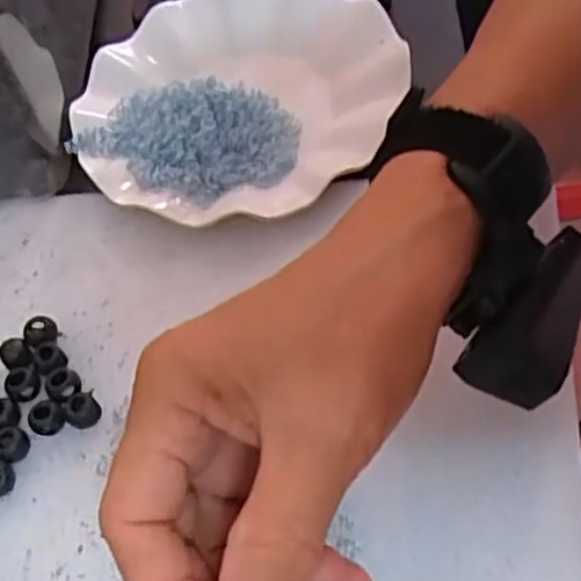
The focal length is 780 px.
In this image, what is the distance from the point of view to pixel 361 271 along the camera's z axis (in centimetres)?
21.1

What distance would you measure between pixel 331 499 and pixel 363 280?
0.190ft

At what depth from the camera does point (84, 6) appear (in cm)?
52.5

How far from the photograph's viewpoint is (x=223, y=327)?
0.680 ft

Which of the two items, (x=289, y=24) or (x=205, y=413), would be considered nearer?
(x=205, y=413)

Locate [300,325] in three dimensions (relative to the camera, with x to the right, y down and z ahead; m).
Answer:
(0.003, 0.009, 0.203)

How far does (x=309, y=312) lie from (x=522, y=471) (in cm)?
13.7

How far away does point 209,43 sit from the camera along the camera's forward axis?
19.43 inches

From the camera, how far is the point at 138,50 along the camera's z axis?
0.48 m

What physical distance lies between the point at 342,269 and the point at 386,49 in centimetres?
26.4

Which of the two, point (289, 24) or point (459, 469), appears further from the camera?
point (289, 24)

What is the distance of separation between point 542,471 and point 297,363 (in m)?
0.14

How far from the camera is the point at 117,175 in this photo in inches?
16.26

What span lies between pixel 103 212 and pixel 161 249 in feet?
0.16

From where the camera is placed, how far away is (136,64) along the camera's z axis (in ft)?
1.57

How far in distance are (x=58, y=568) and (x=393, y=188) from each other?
0.20 meters

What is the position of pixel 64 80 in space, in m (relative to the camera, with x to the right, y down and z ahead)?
(-0.135, -0.125, 0.466)

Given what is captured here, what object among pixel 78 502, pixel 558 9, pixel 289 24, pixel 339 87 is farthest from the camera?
pixel 289 24

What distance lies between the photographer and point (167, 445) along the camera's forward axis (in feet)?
0.66

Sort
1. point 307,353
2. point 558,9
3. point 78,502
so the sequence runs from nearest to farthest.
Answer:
point 307,353 < point 558,9 < point 78,502

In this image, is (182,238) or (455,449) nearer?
(455,449)

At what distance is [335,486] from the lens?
19.4 centimetres

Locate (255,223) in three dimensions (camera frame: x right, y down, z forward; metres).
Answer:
(-0.017, -0.033, 0.380)
